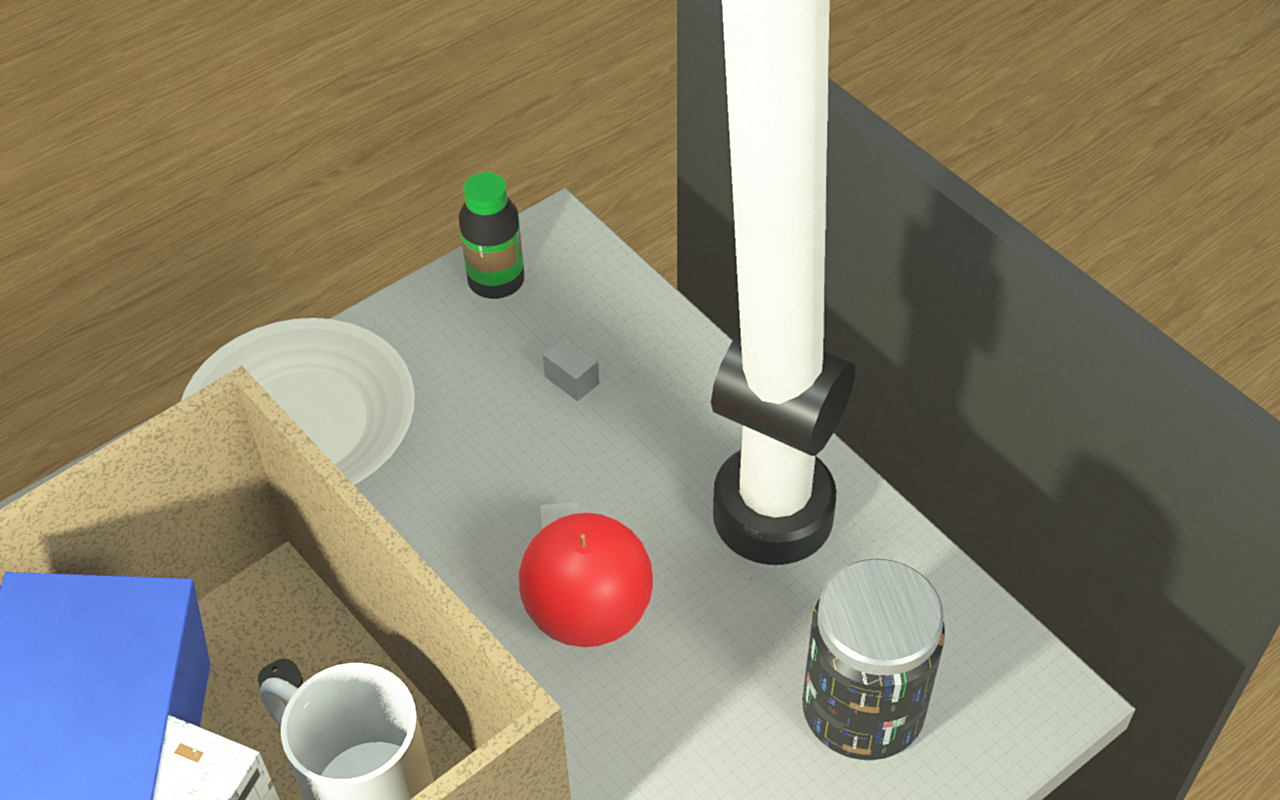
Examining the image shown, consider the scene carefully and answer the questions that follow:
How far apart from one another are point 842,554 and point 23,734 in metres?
0.518

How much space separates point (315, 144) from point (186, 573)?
4.256 ft

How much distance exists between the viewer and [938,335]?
1225 millimetres

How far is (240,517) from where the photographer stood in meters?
1.063

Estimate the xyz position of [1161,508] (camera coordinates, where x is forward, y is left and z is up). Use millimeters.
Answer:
(1113, -346, -72)

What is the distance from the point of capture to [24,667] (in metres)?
0.868

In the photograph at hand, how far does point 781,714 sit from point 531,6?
5.323 feet

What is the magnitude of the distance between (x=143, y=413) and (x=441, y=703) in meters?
1.090

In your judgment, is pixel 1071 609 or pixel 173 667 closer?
pixel 173 667

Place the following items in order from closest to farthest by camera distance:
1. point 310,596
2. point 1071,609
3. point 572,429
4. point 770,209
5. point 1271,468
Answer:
1. point 770,209
2. point 1271,468
3. point 310,596
4. point 572,429
5. point 1071,609

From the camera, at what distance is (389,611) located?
989 mm

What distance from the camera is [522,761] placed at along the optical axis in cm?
85.5

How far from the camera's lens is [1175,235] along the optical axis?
2134mm

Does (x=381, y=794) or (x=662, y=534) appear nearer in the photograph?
(x=381, y=794)

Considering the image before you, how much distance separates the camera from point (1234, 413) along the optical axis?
3.320ft

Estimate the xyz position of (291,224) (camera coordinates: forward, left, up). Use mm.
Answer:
(2172, 452, 227)

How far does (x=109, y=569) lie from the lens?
100.7cm
